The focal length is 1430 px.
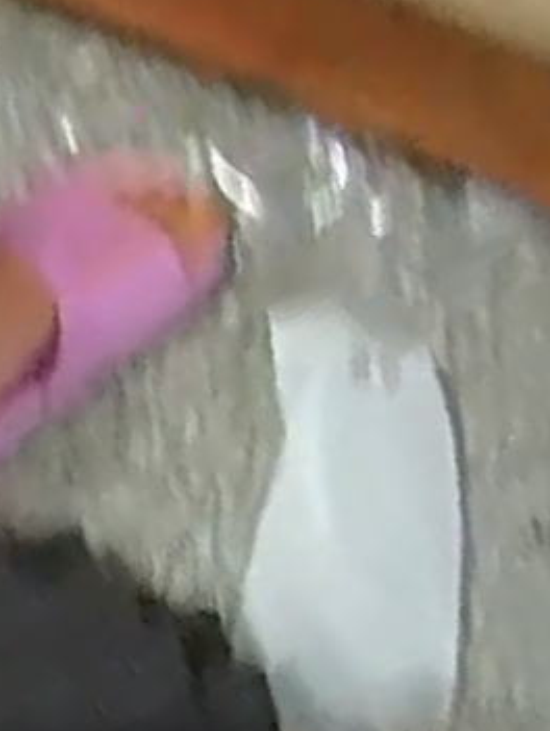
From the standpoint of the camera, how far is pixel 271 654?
25.91 inches

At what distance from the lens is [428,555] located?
2.165ft

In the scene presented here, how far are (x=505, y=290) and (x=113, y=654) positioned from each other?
279 millimetres

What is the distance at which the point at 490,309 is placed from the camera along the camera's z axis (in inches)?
29.00

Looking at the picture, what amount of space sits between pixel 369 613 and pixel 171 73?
0.303 m

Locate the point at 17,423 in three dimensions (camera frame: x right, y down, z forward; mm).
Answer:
(-120, 27, 658)

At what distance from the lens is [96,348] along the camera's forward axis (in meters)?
0.676

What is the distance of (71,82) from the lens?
0.770m

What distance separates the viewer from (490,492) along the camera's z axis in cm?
69.6

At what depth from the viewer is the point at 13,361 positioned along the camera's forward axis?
0.645 meters

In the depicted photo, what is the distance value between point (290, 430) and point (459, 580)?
111 mm

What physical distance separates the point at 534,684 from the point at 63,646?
23.1 centimetres

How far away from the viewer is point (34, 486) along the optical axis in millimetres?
660

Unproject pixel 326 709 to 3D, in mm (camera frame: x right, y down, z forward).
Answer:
(23, 156, 640)

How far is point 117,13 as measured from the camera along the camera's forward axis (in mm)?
757

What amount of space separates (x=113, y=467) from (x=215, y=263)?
0.110 meters

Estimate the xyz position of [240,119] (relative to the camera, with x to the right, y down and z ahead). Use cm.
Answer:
(-1.9, -12.6, 75.7)
